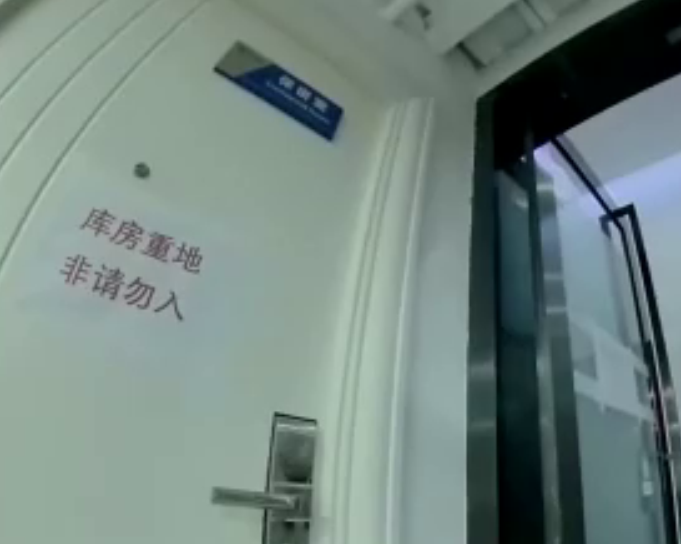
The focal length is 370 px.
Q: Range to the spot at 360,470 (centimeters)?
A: 55.6 cm from the camera.
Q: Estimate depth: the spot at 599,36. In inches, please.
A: About 41.1 in from the camera.
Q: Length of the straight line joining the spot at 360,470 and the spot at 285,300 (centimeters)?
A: Looks like 30.6 cm.
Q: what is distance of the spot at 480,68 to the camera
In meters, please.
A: Roughly 1.526 m from the viewpoint.
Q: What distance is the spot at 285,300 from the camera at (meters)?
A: The depth is 0.678 m.
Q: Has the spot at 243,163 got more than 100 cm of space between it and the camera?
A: no
